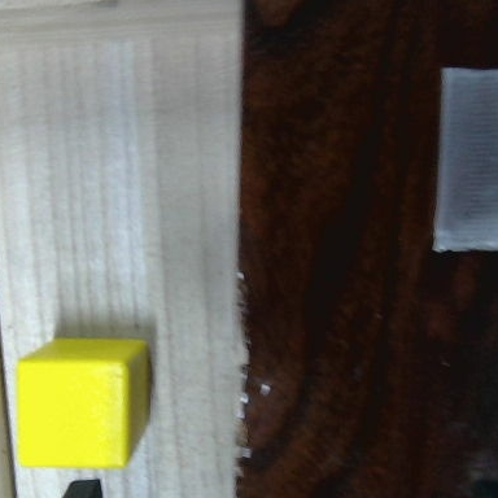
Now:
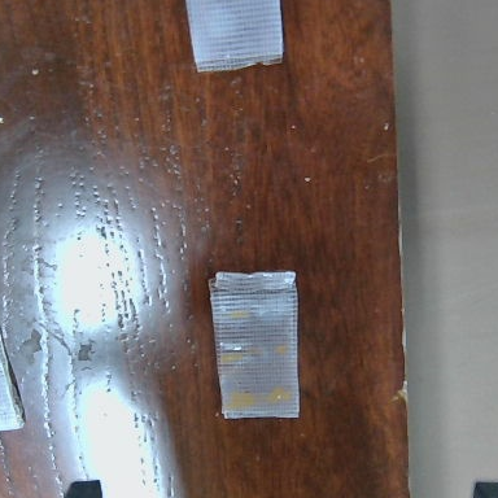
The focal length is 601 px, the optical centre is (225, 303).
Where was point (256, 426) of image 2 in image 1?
out of view
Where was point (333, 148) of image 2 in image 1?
out of view
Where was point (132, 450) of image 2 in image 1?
out of view
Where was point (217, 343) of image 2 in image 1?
out of view
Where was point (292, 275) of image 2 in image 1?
out of view
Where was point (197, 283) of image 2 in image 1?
out of view
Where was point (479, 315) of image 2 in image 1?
out of view
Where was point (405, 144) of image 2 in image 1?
out of view
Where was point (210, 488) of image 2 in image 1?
out of view
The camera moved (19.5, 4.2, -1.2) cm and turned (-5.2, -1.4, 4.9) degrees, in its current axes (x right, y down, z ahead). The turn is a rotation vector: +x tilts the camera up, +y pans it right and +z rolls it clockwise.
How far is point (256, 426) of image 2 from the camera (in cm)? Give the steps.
Same point in image 1: out of view, so can't triangulate
Estimated depth: about 23.9 cm
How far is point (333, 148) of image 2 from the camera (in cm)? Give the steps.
Same point in image 1: out of view, so can't triangulate
Estimated depth: about 21.3 cm
